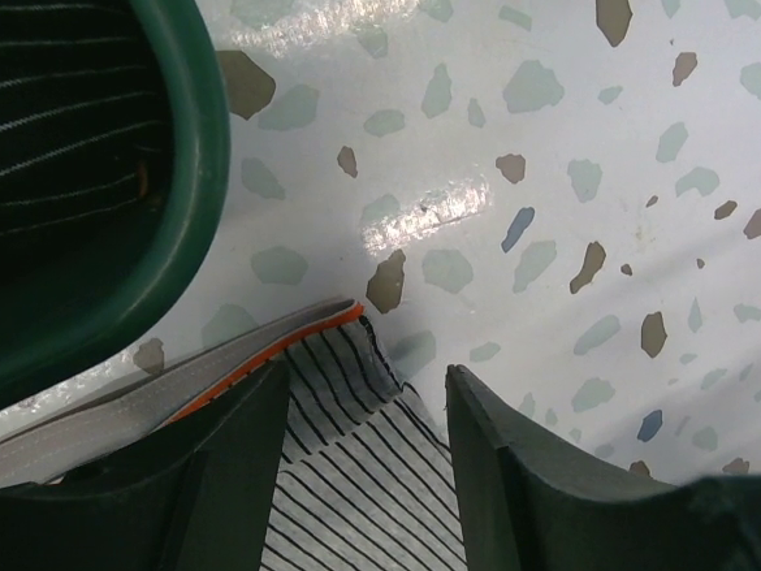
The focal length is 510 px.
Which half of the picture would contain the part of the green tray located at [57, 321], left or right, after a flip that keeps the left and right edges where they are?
left
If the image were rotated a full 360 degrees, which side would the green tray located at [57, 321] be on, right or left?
left
